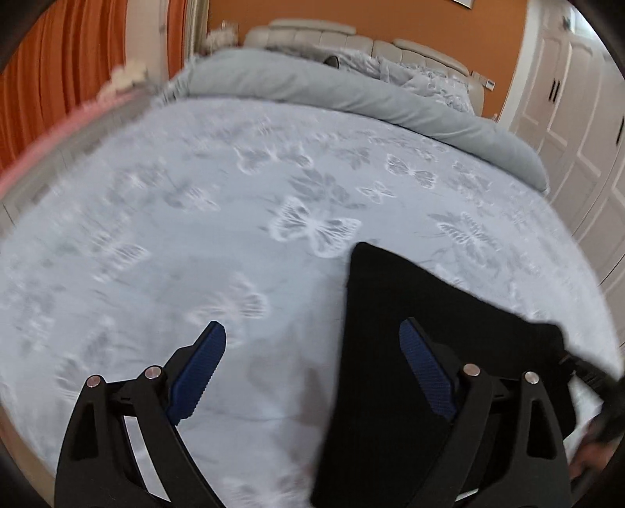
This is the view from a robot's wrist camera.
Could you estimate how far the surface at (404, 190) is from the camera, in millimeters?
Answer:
roughly 412 millimeters
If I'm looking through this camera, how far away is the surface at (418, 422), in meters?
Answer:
roughly 0.149 meters
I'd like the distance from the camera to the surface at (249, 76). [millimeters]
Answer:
roughly 729 millimeters
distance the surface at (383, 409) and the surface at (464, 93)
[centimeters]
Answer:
roughly 173.6 centimeters
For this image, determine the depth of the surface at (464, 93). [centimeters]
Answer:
roughly 105.4 centimeters
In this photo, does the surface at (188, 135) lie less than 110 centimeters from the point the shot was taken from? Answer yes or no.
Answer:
yes
